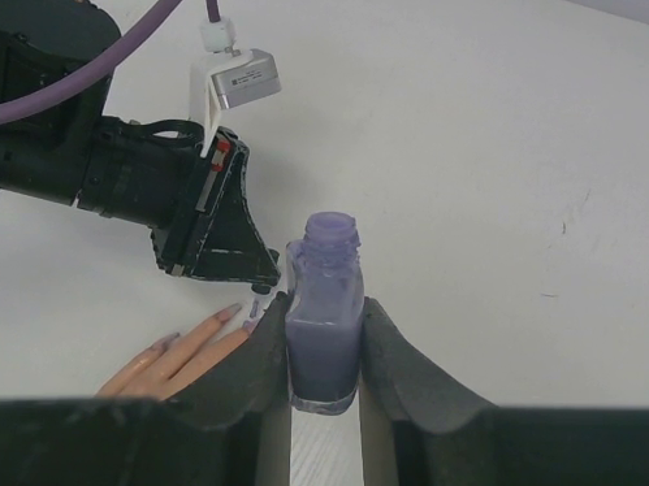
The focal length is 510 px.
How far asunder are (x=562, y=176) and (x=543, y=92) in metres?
0.102

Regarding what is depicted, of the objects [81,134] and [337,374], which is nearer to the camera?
[337,374]

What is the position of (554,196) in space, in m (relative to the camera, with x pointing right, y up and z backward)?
(0.212, 0.042, -0.462)

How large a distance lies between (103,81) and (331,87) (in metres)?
0.311

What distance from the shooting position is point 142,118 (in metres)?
0.538

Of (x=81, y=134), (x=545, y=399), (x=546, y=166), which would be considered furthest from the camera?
(x=546, y=166)

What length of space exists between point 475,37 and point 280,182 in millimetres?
278

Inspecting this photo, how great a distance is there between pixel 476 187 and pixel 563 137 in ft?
0.350

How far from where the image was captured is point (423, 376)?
0.089 m

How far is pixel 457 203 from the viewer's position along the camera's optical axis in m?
0.466

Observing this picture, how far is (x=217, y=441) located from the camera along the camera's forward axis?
4.8 cm

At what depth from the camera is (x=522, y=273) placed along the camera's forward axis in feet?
1.413

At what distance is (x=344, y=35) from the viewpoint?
22.61 inches

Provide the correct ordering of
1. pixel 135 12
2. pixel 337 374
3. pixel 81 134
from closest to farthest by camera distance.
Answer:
pixel 337 374, pixel 81 134, pixel 135 12

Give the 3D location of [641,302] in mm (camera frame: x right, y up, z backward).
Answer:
(263, -49, -412)

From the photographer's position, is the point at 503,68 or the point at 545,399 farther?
the point at 503,68

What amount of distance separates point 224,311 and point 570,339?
0.284 meters

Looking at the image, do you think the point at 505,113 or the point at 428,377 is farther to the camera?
the point at 505,113

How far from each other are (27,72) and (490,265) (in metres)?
0.359

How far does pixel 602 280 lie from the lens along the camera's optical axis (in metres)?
0.422

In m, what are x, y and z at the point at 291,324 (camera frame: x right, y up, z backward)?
(-0.008, -0.019, -0.119)

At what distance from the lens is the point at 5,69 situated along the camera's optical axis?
250 millimetres

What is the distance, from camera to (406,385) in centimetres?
8.5
